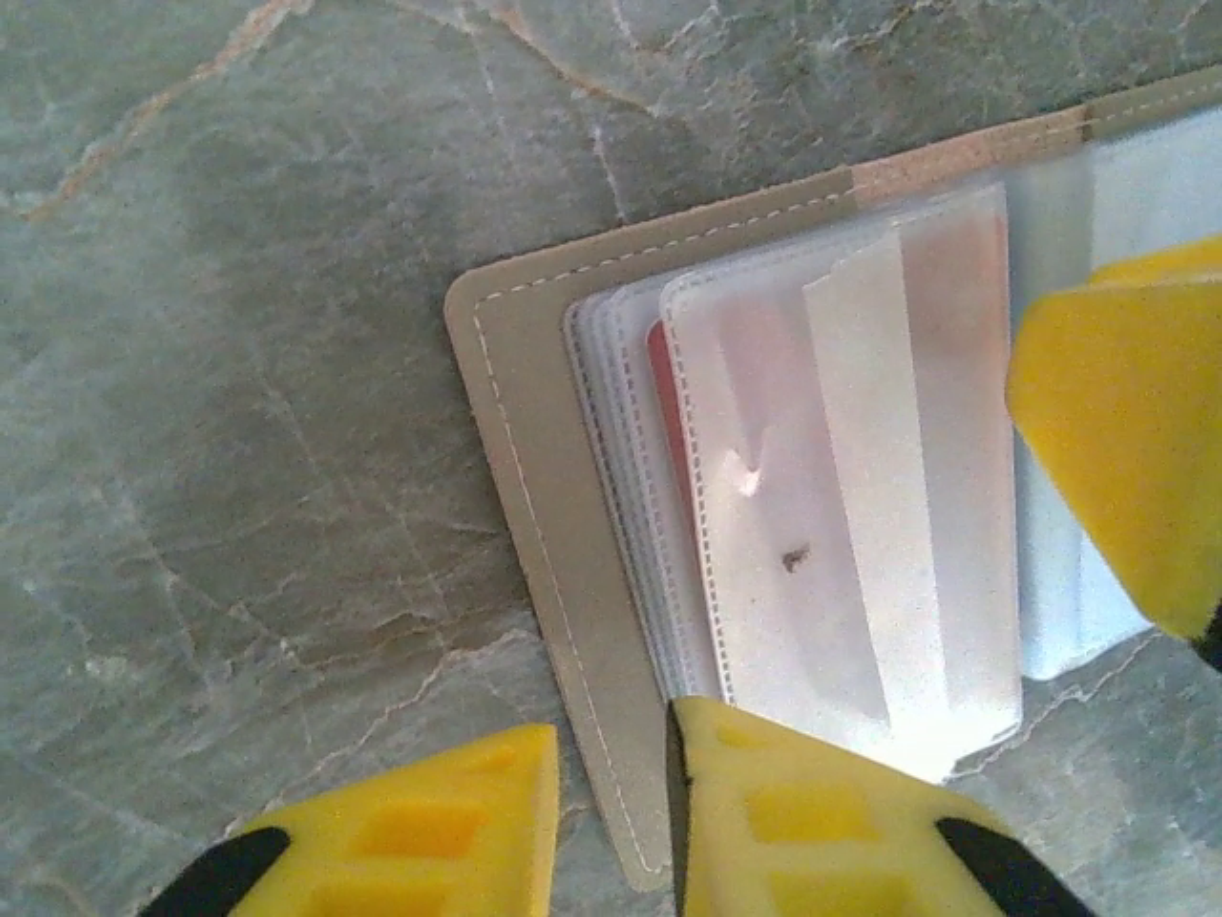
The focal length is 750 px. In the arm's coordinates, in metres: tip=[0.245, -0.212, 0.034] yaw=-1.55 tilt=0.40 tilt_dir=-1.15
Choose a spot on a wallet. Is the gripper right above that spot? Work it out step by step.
Wallet: at (778, 507)
Where the gripper would land: (555, 644)
Error right in the image: about 0.034 m
Error up in the image: about 0.020 m
Image right, in the arm's axes = (cos(yaw), sin(yaw)) = (cos(-1.55), sin(-1.55)) = (0.021, -1.000)
Image up, in the arm's axes = (-sin(yaw), cos(yaw)) = (1.000, 0.021)
Move = error right * image right + error up * image up = 0.034 * (0.021, -1.000) + 0.020 * (1.000, 0.021) = (0.021, -0.034) m
Goal = tip + move = (0.245, -0.212) + (0.021, -0.034) = (0.266, -0.246) m
Length of the move = sqrt(0.021^2 + (-0.034)^2) = 0.040 m
Lined up (within 0.02 m)? 0.040 >= 0.02, so no
